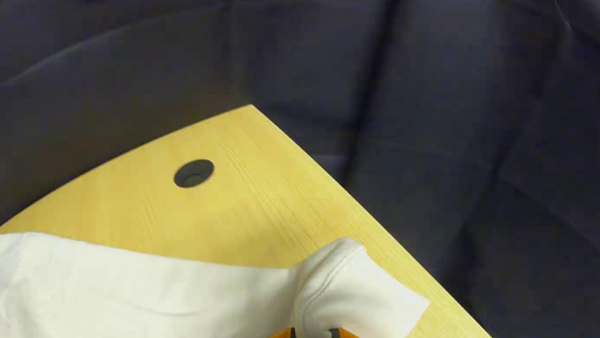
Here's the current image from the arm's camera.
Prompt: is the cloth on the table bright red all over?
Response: No, the cloth is white.

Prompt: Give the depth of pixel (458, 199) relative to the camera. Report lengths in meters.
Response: ~0.521m

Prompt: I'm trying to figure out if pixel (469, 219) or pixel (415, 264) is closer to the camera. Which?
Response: Pixel (415, 264)

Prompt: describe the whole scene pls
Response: A light wood tabletop with a dark round grommet or hole near its far corner sits in front of dark, creased fabric. A white cloth is laid across the near part of the table, folded over at one end. Small orange parts, likely the gripper's tips, poke in at the bottom edge.

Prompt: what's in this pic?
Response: A white cloth lying partly folded on a light wood table, with dark fabric behind it and bits of orange at the bottom edge.

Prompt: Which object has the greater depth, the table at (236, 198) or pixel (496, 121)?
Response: Pixel (496, 121)

